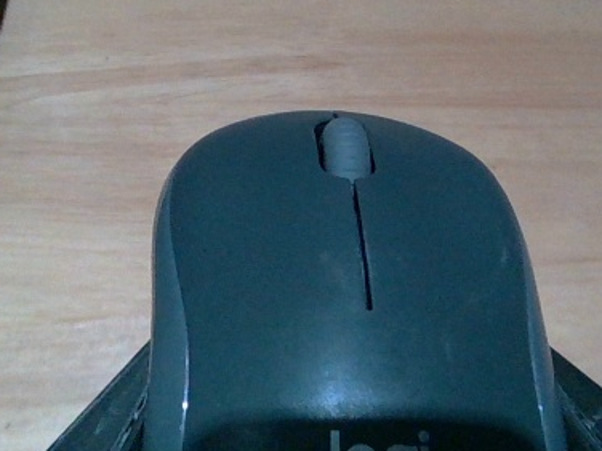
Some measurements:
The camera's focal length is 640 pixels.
[INFO] true distance the mouse located at x=357, y=333 to the surface at x=290, y=376: 10 mm
[INFO] the mouse located at x=357, y=333 distance from viewpoint: 77 mm
[INFO] the surface at x=468, y=29 vs the surface at x=425, y=317 closest: the surface at x=425, y=317
[INFO] distance camera to the surface at x=431, y=343: 77 mm
[INFO] shallower of the surface at x=324, y=397 and the surface at x=98, y=261: the surface at x=324, y=397
[INFO] the surface at x=290, y=376 observed depth: 73 mm
[INFO] the surface at x=463, y=232 distance to camera: 89 mm
[INFO] the surface at x=468, y=29 to the surface at x=98, y=261 straight line: 174 mm
